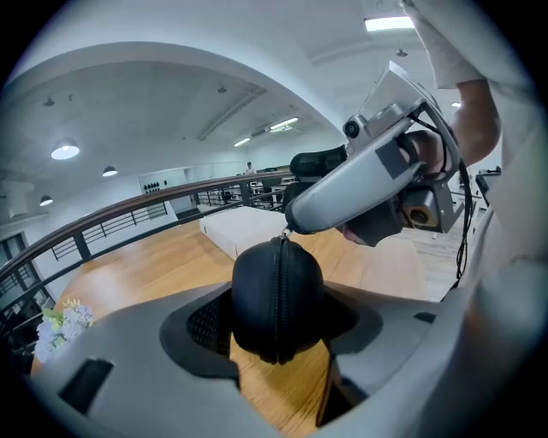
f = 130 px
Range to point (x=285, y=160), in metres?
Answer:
about 4.856m
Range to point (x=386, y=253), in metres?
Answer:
about 0.269m
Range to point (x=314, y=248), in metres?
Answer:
about 0.350m
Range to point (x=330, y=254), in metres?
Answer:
about 0.312m
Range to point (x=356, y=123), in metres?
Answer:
about 0.098m
